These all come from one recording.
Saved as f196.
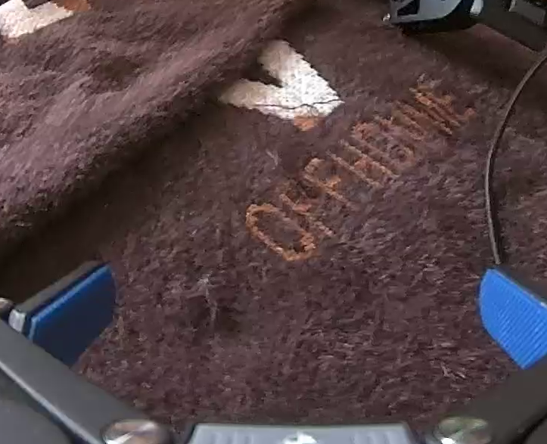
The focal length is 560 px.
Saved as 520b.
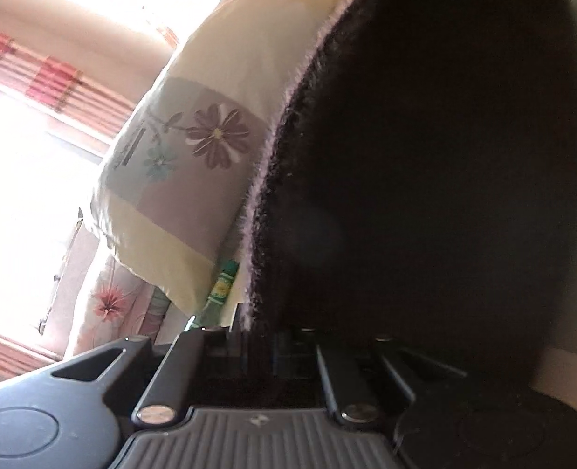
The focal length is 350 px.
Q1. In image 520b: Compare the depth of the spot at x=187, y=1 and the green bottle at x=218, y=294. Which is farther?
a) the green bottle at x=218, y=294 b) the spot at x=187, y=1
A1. b)

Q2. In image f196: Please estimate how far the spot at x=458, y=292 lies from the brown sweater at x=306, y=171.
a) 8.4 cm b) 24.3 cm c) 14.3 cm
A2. a)

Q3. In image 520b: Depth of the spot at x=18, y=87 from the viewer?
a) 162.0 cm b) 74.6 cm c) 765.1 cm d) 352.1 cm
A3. a)

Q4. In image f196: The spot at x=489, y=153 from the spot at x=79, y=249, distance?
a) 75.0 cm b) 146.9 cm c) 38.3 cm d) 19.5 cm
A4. d)

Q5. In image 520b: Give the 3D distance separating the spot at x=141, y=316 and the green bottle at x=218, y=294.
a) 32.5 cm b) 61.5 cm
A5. a)

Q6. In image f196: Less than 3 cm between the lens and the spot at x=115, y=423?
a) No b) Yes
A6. a)

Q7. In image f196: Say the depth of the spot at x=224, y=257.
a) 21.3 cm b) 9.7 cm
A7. a)

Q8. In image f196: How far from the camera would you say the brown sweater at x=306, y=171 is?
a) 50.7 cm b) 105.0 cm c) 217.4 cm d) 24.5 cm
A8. d)

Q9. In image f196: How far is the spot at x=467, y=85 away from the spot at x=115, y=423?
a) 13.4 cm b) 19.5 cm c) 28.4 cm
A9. c)

